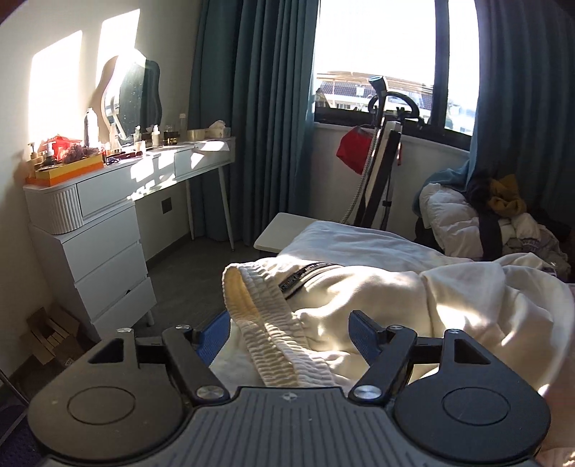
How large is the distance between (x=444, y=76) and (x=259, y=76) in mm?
1150

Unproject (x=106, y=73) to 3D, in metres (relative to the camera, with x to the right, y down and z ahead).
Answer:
(-0.869, -0.838, 0.826)

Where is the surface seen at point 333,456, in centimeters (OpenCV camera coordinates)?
(0.8, 4.0, 4.1)

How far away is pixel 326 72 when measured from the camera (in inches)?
55.73

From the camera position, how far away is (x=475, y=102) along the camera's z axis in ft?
3.86

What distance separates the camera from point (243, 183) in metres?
1.72

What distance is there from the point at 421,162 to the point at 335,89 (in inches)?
27.47

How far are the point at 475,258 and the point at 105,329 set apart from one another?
1.52m

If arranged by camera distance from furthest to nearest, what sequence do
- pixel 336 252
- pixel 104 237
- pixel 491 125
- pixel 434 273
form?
pixel 491 125, pixel 104 237, pixel 336 252, pixel 434 273

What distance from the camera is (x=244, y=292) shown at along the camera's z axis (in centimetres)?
37.2

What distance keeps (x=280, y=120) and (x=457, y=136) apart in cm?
109.8

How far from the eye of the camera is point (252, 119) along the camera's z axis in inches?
58.92

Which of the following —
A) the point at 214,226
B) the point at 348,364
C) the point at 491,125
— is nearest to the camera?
the point at 348,364

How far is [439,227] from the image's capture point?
3.239ft

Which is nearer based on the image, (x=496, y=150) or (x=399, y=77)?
(x=496, y=150)

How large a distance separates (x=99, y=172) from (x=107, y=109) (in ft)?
1.63

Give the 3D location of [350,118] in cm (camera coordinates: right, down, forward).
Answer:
(36.0, -79.7, 144.2)

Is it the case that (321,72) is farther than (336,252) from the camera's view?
Yes

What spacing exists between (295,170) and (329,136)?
297 mm

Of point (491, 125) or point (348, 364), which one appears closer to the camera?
point (348, 364)

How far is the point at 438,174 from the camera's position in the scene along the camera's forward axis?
1.24 m

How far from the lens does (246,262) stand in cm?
170.8

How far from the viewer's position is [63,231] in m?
0.63
